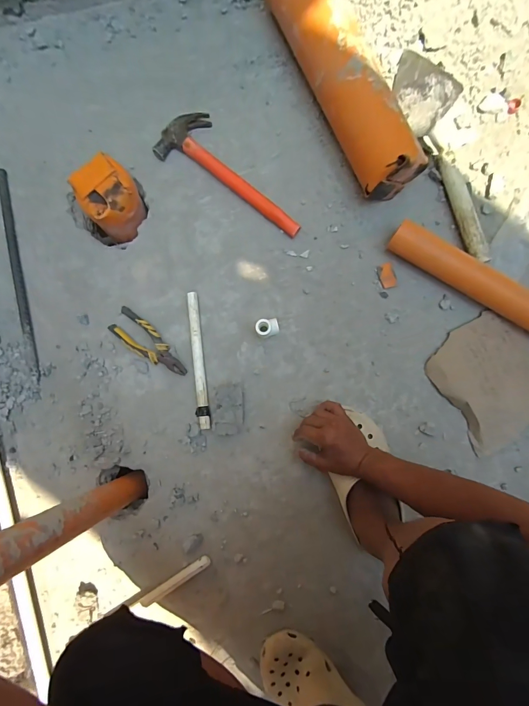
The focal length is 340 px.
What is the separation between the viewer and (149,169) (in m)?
0.731

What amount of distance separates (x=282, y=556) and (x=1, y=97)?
3.507ft

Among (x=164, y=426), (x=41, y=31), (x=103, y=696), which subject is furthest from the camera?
(x=41, y=31)

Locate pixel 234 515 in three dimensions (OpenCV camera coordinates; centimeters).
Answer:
(-5.9, 32.4, 63.9)

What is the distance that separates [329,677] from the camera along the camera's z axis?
0.560 meters

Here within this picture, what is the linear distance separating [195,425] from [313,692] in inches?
20.60

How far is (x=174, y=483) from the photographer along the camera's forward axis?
2.145 ft

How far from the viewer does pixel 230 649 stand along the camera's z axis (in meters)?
0.605

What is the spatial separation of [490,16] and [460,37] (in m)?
0.065

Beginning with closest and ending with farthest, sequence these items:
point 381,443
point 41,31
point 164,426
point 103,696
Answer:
point 103,696, point 381,443, point 164,426, point 41,31

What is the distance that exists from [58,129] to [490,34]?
0.842 m

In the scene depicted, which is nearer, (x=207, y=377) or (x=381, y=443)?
(x=381, y=443)

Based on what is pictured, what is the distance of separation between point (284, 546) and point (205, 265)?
579 mm

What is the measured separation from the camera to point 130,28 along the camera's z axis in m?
0.751

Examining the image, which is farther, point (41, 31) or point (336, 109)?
point (41, 31)

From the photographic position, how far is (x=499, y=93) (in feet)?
2.300

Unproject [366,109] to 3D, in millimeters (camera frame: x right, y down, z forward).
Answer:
(167, -391, 621)

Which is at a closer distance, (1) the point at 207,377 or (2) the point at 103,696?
(2) the point at 103,696

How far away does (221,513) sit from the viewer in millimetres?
641

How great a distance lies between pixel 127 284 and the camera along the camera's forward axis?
2.314ft

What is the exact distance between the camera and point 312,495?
0.633 meters

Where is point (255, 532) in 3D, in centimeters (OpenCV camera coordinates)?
(-1.7, 35.6, 63.3)

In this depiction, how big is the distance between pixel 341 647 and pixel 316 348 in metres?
0.578
